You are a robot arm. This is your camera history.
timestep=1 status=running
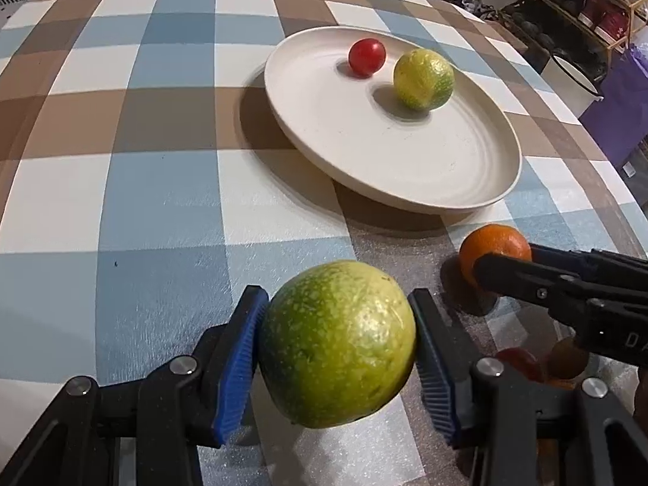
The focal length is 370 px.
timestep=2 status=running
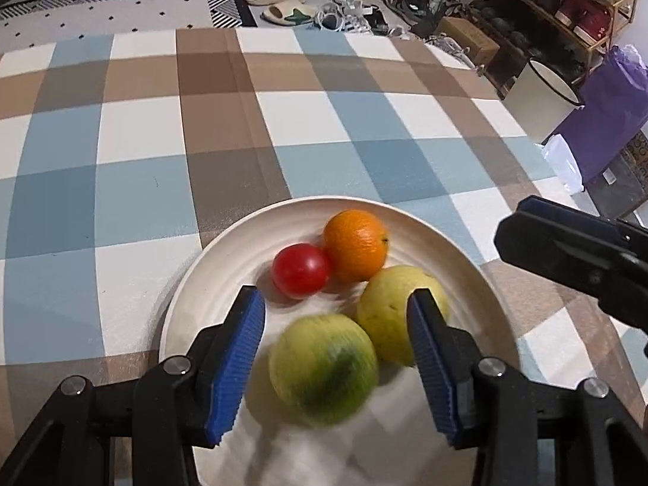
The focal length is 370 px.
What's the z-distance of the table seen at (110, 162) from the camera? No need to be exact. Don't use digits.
twenty-one centimetres
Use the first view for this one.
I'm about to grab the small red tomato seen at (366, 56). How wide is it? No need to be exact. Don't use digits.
three centimetres
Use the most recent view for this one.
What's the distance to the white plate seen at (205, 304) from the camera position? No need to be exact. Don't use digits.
seventeen centimetres
